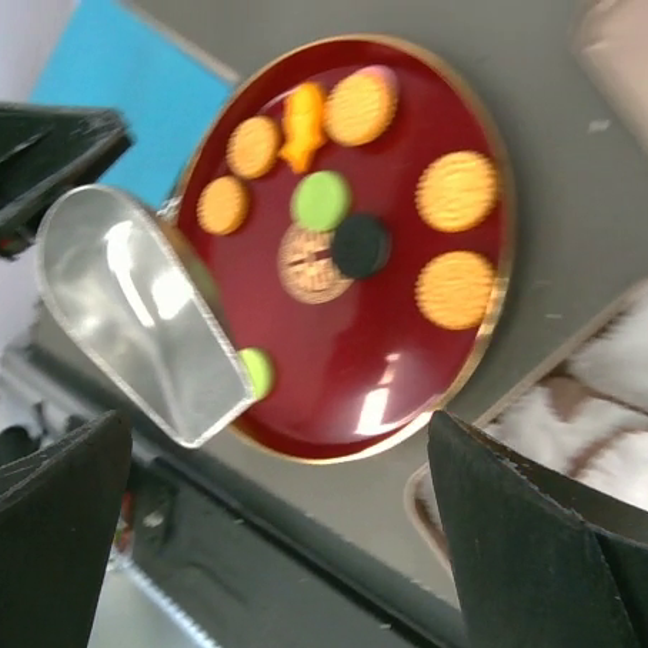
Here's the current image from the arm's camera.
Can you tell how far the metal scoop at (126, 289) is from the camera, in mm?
293 mm from the camera.
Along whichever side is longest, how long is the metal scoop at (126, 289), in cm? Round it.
I'd say 14 cm.
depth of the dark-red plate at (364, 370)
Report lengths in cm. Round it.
I'd estimate 39 cm.
